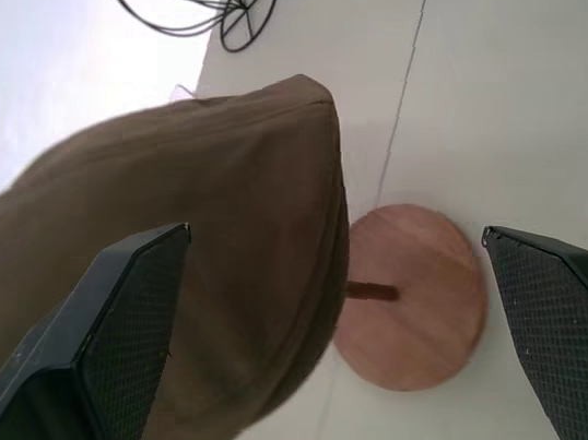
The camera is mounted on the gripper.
Assess if the spot at pixel (548,335) is at a larger distance from the camera than the spot at pixel (400,103).
nope
The spot at pixel (290,355) is how far from the camera in centimeters?
12.6
Checking: how far is the spot at pixel (94,58) from my camera right now in centimeters?
61.3
The spot at pixel (448,60) and the spot at pixel (61,56): which of them is farther from the lens?
spot at pixel (61,56)
The spot at pixel (432,93) — depth in centimeters?
35.0
I need the actual distance from the spot at pixel (61,56) to the spot at pixel (548,335), not the on-screen one. Give it in centimeters.
67.8
So how far is the spot at pixel (400,103) from the spot at pixel (94,58) in centimeters?
46.9
